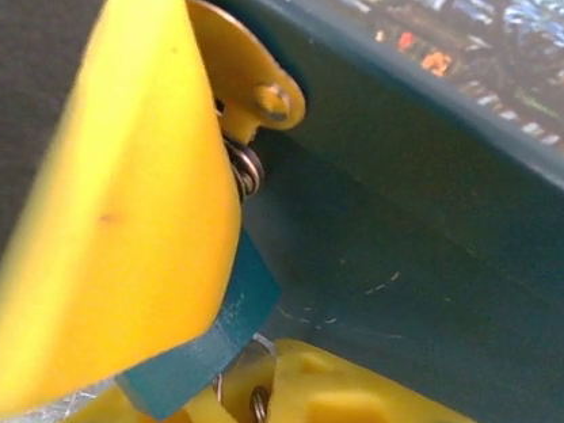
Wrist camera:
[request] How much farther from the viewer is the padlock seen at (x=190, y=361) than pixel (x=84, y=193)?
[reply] 3.2 centimetres
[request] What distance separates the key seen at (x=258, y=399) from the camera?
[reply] 7.3 centimetres
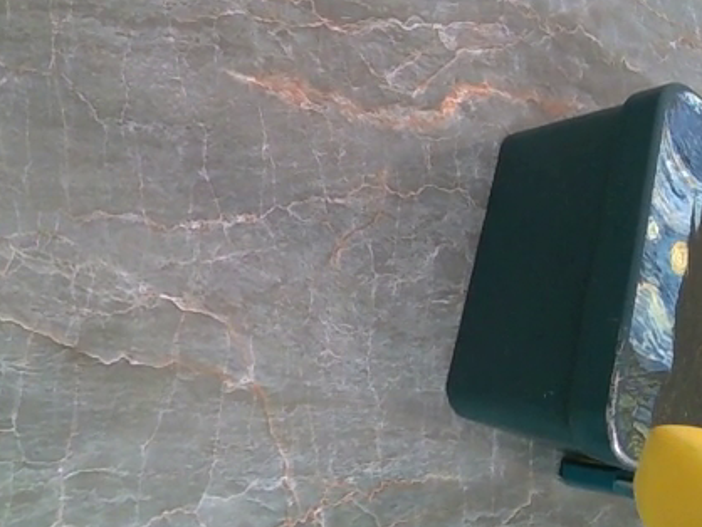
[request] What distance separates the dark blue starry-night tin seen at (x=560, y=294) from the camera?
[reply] 23.1 centimetres
